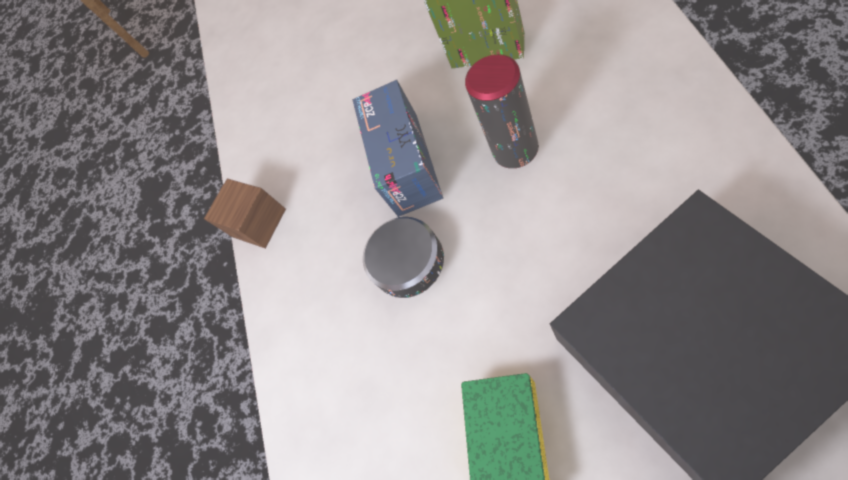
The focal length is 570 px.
Give me the difference in range between the surface at (86, 62) and the box near (396, 149), the first being farther.
[A] 148 cm
[B] 234 cm
[A] 148 cm
From the camera's viewpoint, is the block near (246, 213) closer in than the surface at (193, 57)?
[A] Yes
[B] No
[A] Yes
Is distance camera to the can near (403, 257) smaller than 40 cm?
[A] Yes
[B] No
[B] No
Does the surface at (414, 112) or the surface at (814, 22) sit farther from the camera?
[A] the surface at (414, 112)
[B] the surface at (814, 22)
[B] the surface at (814, 22)
Say the depth of the surface at (579, 30).
[A] 32 cm
[B] 68 cm
[B] 68 cm
